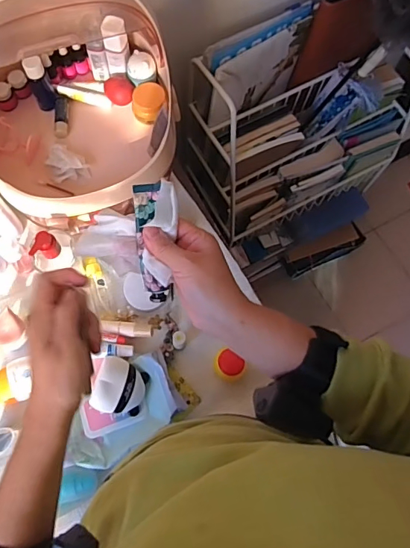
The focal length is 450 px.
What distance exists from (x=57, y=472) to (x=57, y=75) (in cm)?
58.4

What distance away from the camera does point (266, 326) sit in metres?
0.412

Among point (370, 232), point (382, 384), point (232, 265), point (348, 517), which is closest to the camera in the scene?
point (348, 517)

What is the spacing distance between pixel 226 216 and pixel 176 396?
574 mm

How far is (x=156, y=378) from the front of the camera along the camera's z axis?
67.8 cm

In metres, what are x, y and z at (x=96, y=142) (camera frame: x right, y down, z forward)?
(-0.171, -0.207, 0.681)

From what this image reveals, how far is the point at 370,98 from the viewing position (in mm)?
945

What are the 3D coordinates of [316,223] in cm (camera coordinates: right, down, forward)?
(31.5, -15.0, 133.5)

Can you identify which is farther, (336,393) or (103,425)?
(103,425)

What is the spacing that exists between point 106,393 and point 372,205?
1314mm

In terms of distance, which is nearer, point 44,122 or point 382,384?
point 382,384

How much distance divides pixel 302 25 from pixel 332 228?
701 millimetres

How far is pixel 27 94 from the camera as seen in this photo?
0.672 metres

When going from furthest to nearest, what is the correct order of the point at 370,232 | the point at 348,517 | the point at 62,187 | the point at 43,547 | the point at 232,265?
the point at 370,232 > the point at 232,265 > the point at 62,187 > the point at 43,547 > the point at 348,517

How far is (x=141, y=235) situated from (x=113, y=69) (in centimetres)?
38.0

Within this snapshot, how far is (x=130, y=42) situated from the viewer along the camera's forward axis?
0.649 meters

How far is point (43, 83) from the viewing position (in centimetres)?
63.7

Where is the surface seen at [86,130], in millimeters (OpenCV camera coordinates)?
(-190, -229, 686)

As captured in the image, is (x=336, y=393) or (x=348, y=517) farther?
(x=336, y=393)

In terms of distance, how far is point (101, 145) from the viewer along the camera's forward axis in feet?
2.234

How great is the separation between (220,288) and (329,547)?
199 millimetres

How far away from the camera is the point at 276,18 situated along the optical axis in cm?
80.7

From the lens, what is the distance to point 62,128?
0.663 metres
